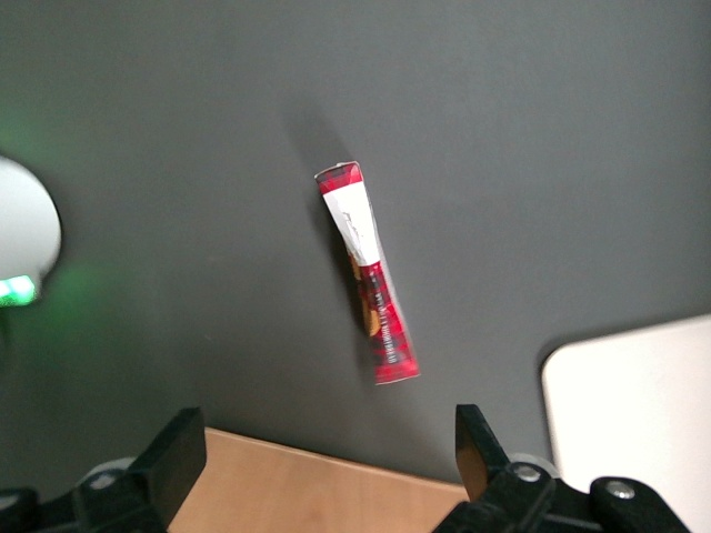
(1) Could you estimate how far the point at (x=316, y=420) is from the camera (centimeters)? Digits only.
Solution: 53.7
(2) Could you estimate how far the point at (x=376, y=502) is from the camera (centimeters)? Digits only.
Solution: 47.7
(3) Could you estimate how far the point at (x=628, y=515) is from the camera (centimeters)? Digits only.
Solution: 8.7
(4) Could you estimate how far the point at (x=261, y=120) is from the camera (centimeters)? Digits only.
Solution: 47.4
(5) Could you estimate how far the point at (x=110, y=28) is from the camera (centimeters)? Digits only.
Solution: 46.5
